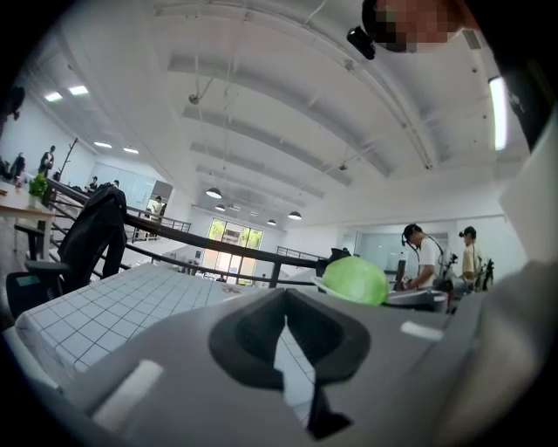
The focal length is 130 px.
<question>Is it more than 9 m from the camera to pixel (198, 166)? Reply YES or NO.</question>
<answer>NO</answer>
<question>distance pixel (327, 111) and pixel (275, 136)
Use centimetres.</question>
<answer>around 147.9 cm</answer>
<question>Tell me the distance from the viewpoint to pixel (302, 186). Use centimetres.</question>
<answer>around 485.6 cm</answer>
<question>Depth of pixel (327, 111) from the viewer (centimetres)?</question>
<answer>around 198.4 cm</answer>
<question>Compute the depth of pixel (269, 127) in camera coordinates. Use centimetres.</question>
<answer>around 277.4 cm</answer>
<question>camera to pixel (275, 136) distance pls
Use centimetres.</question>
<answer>around 305.3 cm</answer>
